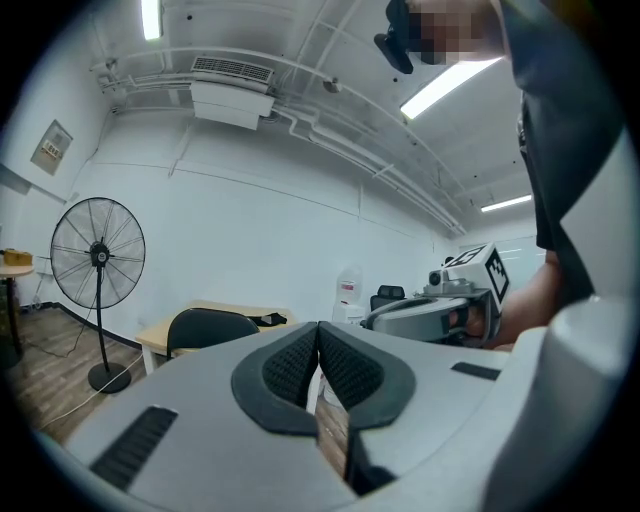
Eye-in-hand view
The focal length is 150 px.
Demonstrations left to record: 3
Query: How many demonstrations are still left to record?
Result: There are 3 demonstrations left to record.
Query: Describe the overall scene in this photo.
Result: A wide fisheye view shows a white-walled room with exposed pipes and long lights on the ceiling. A grey gripper with dark textured jaws fills the foreground, and a person on the right holds another device with black-and-white markers on it. Further back are a standing fan, a light wooden table and dark chairs.
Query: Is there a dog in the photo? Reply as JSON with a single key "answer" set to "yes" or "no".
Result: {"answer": "no"}
Query: Is the spot at pixel (313, 209) set back farther from the camera than the dark rounded backrest at (210, 325)?
Result: yes
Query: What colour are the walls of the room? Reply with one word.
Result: White
Query: Determine the distance from the dark rounded backrest at (210, 325) to the spot at pixel (330, 227). Use feet.
Result: 6.1
